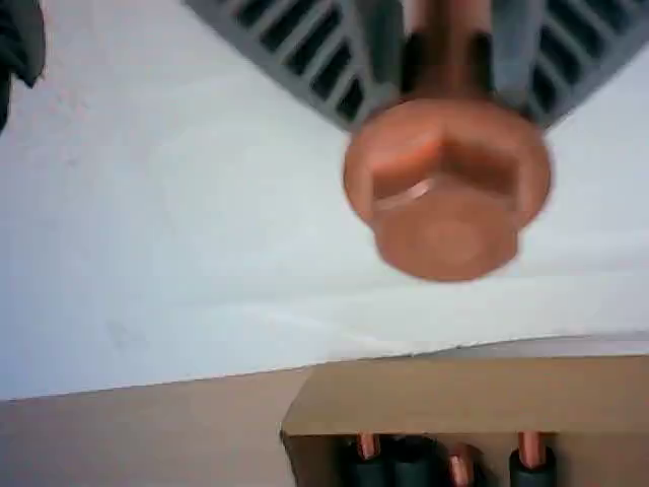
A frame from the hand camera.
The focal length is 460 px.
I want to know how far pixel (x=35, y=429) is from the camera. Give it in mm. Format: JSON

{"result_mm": 237}

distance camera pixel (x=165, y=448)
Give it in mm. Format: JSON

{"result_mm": 250}

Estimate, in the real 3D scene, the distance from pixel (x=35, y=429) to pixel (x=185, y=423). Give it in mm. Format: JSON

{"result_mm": 74}

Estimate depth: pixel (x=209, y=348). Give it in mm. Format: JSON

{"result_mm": 257}

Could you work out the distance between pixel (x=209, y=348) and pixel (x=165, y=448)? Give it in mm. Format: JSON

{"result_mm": 57}

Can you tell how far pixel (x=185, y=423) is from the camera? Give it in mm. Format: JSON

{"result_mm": 256}

